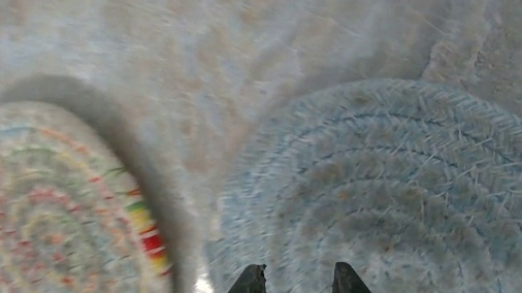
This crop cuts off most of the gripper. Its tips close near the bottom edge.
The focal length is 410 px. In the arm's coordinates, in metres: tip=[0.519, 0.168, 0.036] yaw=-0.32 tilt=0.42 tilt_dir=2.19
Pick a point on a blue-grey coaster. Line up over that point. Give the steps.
Blue-grey coaster: pixel (410, 230)
Spot straight below the gripper: (318, 253)
Gap right in the picture ~ 0.023 m
Gap up in the picture ~ 0.011 m
Picture right, in the arm's axes = (cos(yaw), sin(yaw)) = (cos(-0.32), sin(-0.32)) = (0.949, -0.315)
Picture up, in the arm's axes = (-sin(yaw), cos(yaw)) = (0.315, 0.949)
Move = gap right * picture right + gap up * picture up = 0.023 * (0.949, -0.315) + 0.011 * (0.315, 0.949) = (0.025, 0.003) m
Target = tip + move = (0.519, 0.168) + (0.025, 0.003) = (0.544, 0.171) m
Length of the move = sqrt(0.025**2 + 0.003**2) = 0.025 m
Already lined up (within 0.02 m)? 0.025 >= 0.02, so no
